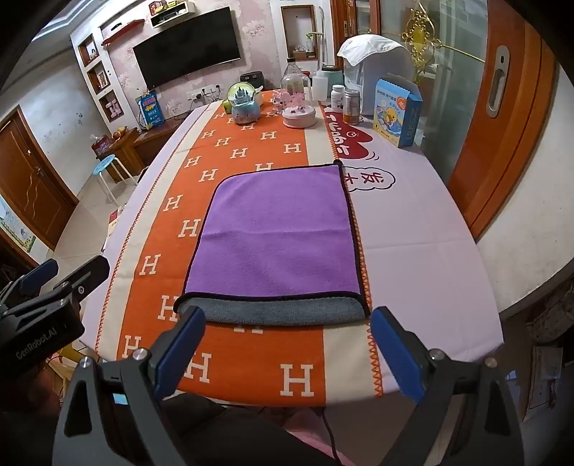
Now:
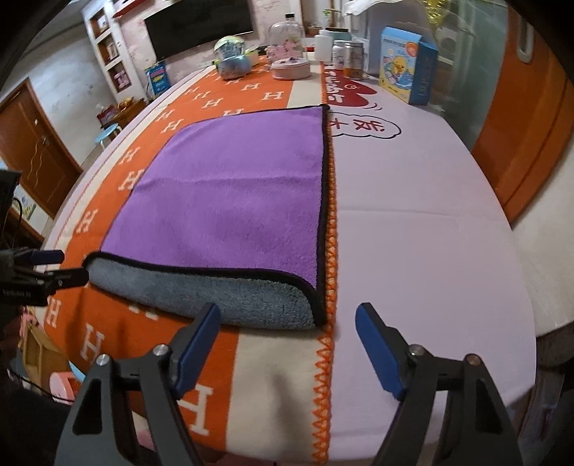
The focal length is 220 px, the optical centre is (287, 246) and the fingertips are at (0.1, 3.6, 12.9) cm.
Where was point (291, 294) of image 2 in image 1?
[351, 302]
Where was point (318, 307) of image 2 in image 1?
[365, 306]
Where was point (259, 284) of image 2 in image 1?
[333, 299]
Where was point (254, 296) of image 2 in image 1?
[332, 306]
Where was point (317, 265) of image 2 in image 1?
[359, 284]
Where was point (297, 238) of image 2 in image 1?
[346, 270]
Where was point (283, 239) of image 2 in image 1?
[338, 272]
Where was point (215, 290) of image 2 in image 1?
[307, 306]
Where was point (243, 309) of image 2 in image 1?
[327, 314]
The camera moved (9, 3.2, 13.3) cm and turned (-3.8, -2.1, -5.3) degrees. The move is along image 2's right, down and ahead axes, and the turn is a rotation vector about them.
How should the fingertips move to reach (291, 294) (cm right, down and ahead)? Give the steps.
Match in image 1: (351, 302)
Lens distortion: too large to triangulate
Depth ≈ 15.6 cm
Right of the camera = (x - centre x) * depth / focal length = (291 - 287) * 15.6 / 220 = 0.3 cm
Down from the camera = (y - centre y) * depth / focal length = (294 - 246) * 15.6 / 220 = 3.4 cm
Offset = (right, down, depth) - fingertips = (0.3, 3.4, 15.6) - (0.1, 3.6, 12.9) = (0.2, -0.2, 2.7) cm
Is that point where the fingertips would close? no
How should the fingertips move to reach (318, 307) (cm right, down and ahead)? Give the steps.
Match in image 1: (365, 306)
Lens distortion: too large to triangulate
Depth ≈ 14.9 cm
Right of the camera ≈ 2.2 cm
Down from the camera ≈ 4.3 cm
Offset = (right, down, depth) - fingertips = (2.2, 4.3, 14.9) - (0.1, 3.6, 12.9) = (2.1, 0.7, 2.0) cm
Is that point where the fingertips would close? no
